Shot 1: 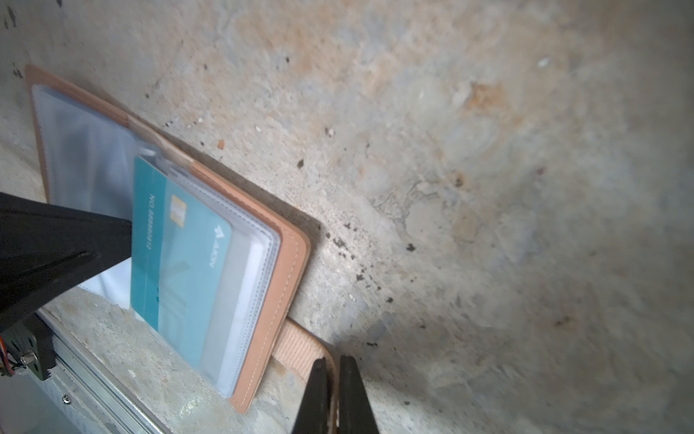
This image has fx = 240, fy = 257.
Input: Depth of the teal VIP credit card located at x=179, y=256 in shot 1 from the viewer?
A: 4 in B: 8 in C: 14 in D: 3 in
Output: A
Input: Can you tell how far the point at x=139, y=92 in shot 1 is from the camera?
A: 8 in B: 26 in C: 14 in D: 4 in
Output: D
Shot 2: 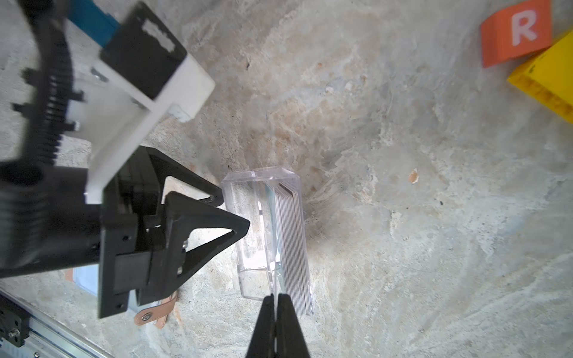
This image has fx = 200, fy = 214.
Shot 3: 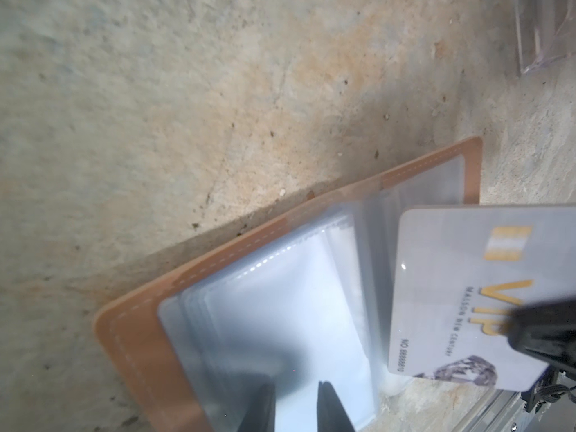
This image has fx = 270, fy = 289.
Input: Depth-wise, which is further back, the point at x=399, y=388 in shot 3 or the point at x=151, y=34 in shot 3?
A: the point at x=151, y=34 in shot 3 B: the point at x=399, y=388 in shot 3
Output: B
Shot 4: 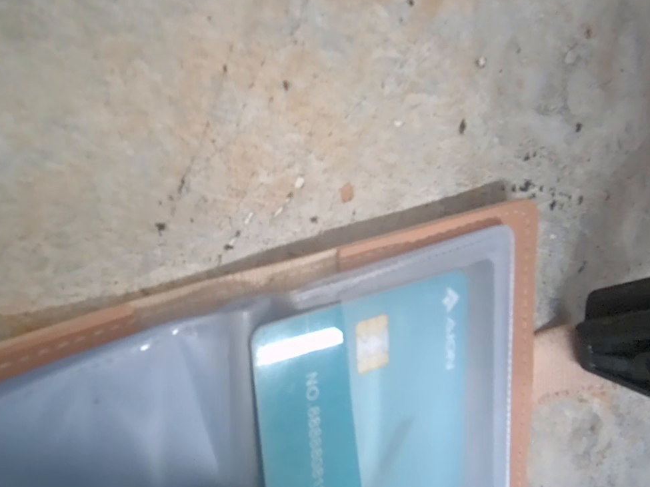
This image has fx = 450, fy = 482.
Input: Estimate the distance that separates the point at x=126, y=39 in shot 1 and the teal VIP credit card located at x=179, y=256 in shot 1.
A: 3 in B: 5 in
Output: A
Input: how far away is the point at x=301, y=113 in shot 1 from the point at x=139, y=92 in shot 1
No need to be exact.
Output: 3 in.
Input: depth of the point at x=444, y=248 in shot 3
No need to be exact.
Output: 3 in.
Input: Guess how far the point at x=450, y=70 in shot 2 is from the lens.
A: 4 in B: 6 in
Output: B
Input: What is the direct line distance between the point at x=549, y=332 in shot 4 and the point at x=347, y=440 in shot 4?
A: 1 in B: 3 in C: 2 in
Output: B
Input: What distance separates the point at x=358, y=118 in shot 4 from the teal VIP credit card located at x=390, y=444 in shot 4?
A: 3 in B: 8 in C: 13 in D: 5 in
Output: A
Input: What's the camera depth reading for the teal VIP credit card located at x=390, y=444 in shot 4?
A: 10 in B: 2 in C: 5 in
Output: C
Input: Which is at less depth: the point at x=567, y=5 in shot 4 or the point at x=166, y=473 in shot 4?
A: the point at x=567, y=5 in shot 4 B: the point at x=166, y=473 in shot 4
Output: B
